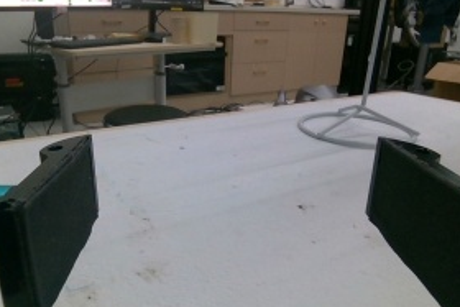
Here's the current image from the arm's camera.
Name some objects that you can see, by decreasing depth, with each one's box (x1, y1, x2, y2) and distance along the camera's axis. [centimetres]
wooden cabinet: [284, 15, 347, 90], 276.3 cm
wooden cabinet: [228, 13, 288, 95], 252.0 cm
wooden desk: [51, 43, 218, 131], 200.3 cm

